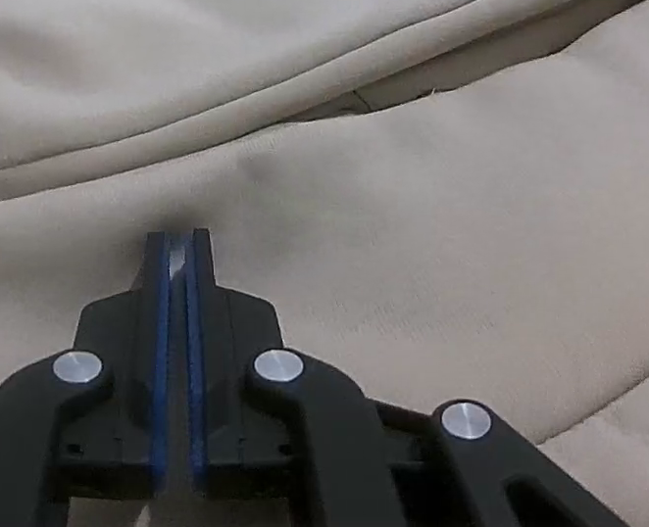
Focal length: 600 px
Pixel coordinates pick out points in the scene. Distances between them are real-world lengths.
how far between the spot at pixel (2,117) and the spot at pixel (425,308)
11.2cm
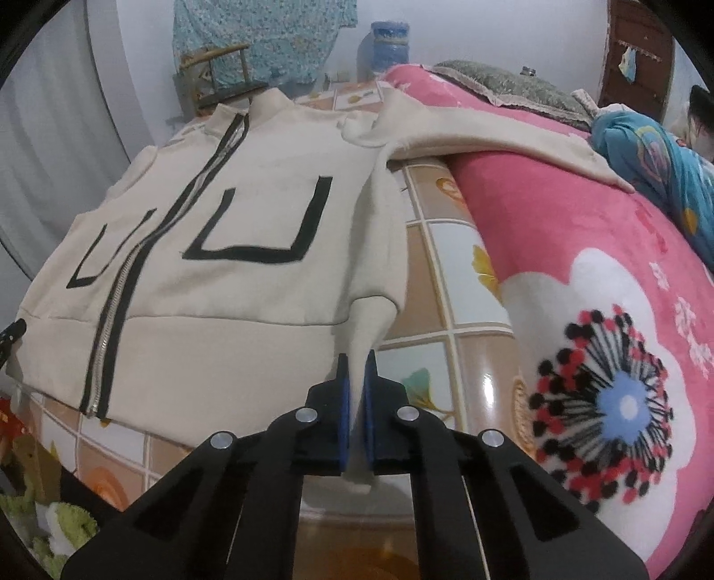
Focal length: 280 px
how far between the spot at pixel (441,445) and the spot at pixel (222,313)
15.9cm
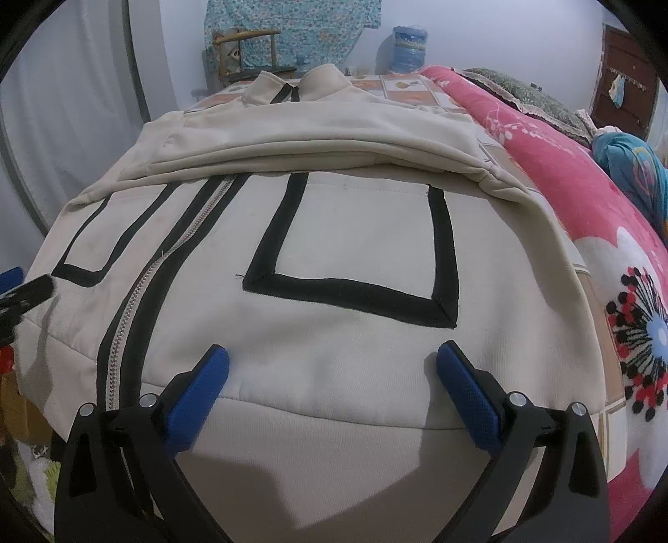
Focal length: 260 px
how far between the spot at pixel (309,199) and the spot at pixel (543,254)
16.9cm
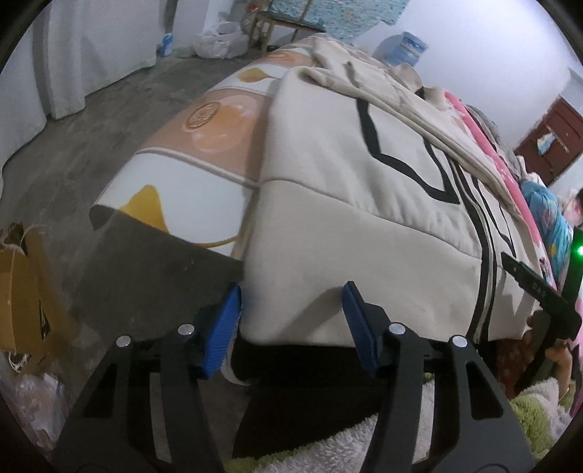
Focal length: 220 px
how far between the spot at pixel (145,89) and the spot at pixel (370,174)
127.7cm
